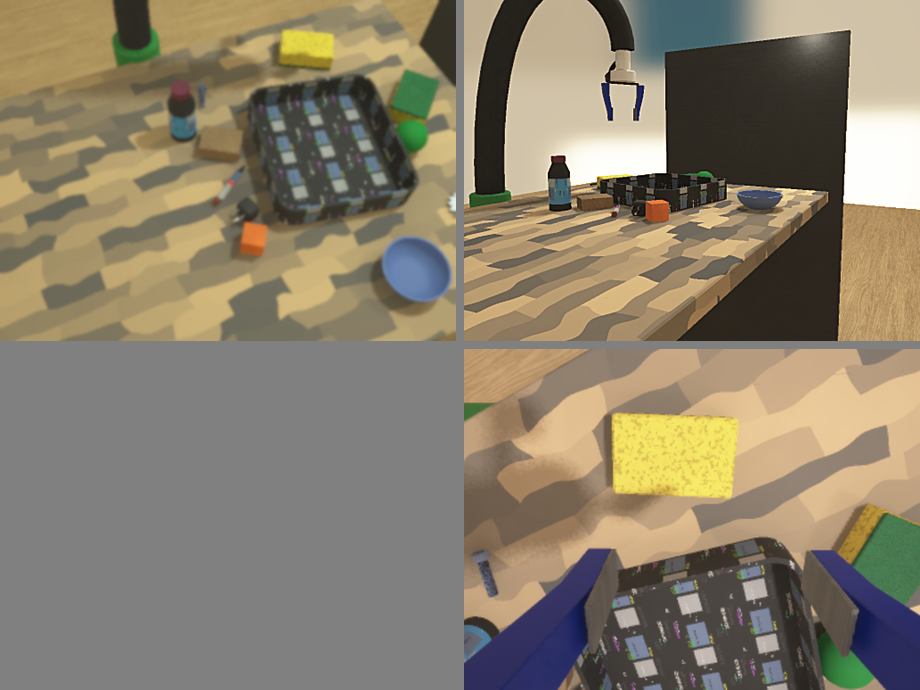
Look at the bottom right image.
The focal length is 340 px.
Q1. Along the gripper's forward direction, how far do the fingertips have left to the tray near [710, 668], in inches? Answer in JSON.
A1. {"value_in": 7}

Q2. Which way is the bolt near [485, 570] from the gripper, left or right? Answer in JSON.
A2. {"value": "left"}

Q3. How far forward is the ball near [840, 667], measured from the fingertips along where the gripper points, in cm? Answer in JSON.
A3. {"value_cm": 14}

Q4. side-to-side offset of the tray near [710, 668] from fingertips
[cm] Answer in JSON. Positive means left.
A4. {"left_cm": -2}

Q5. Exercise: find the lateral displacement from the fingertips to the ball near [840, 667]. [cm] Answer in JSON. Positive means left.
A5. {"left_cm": -14}

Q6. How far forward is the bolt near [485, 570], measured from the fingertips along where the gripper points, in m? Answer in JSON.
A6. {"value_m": 0.18}

